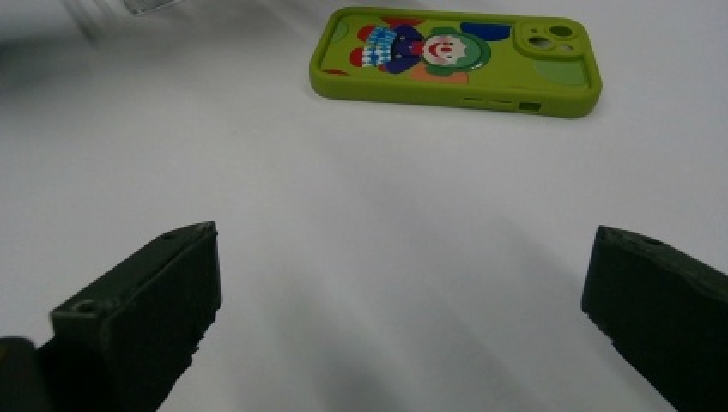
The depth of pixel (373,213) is 6.3 inches.
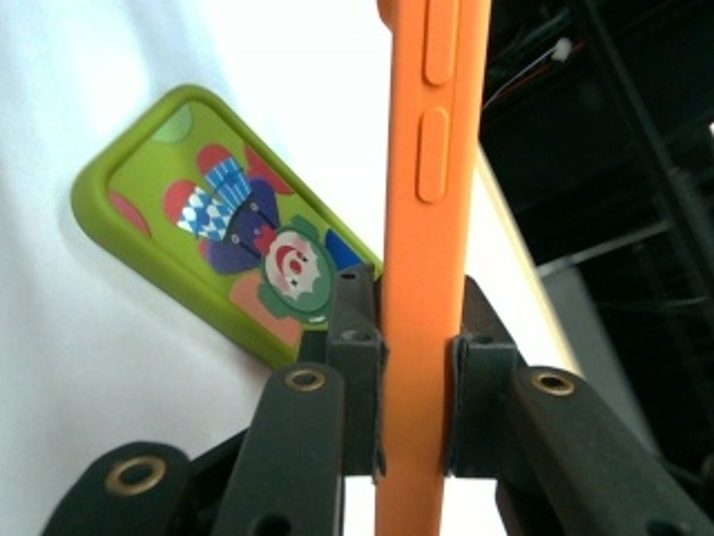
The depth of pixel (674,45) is 45.0 inches.
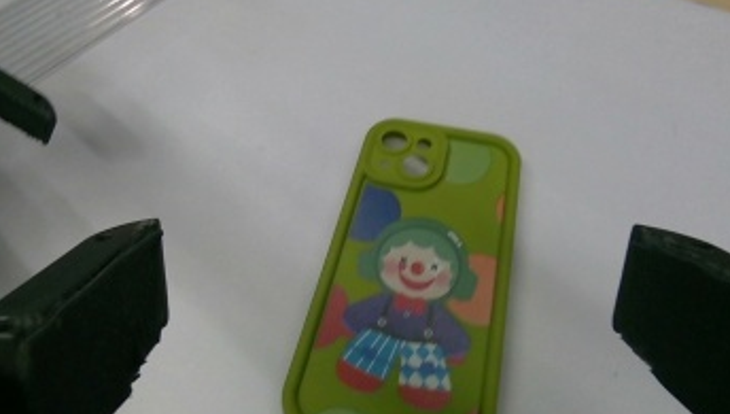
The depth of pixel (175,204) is 9.0 inches.
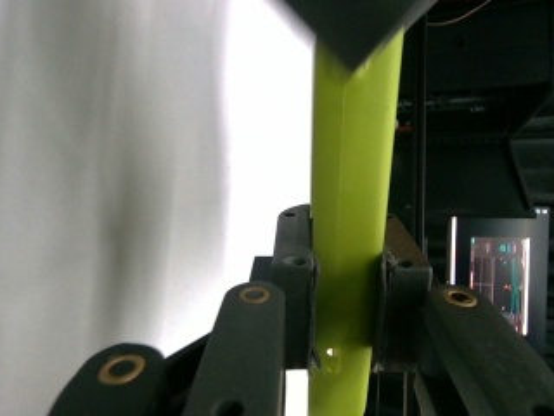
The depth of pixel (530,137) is 69.9 inches.
